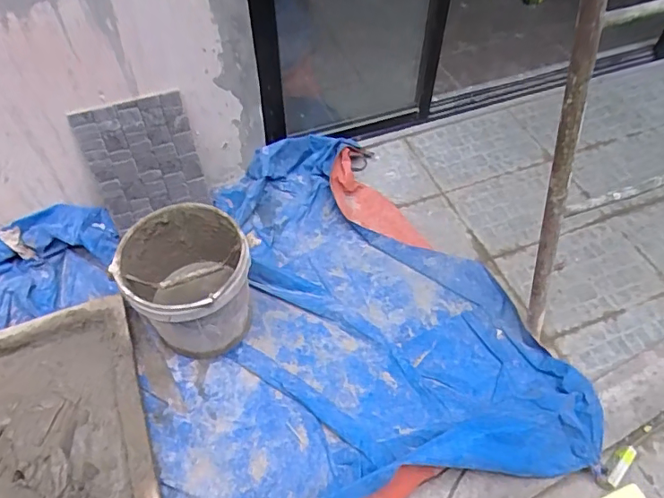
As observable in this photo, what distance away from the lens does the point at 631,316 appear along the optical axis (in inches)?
55.96

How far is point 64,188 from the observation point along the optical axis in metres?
1.523

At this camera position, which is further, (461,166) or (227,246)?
(461,166)

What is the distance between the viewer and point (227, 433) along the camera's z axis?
1.267m

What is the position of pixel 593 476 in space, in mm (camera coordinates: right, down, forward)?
(590, 514, 1165)

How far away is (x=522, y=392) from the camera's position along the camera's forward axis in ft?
4.210

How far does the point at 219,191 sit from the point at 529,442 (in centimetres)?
115.6

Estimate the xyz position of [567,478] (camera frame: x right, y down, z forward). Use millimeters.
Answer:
(535, 522, 1173)

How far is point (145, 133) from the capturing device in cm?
145.2

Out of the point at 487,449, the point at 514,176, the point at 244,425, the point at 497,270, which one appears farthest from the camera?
the point at 514,176

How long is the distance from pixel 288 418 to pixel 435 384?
0.384 m

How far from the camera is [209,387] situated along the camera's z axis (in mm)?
1346

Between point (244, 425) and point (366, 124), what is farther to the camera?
point (366, 124)

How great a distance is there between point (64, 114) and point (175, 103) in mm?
284

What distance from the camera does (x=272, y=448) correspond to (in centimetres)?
125.2

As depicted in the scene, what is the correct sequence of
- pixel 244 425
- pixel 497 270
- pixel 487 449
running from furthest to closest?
pixel 497 270
pixel 244 425
pixel 487 449

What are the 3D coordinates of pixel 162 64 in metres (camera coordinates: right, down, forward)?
(-0.455, -0.497, 1.388)

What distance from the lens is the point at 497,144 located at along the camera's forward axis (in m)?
1.773

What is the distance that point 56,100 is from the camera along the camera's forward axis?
4.407 feet

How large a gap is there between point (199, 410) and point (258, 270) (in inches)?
16.38

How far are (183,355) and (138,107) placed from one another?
0.684 meters

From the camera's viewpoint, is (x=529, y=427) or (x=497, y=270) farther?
(x=497, y=270)

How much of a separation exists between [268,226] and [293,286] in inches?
10.29
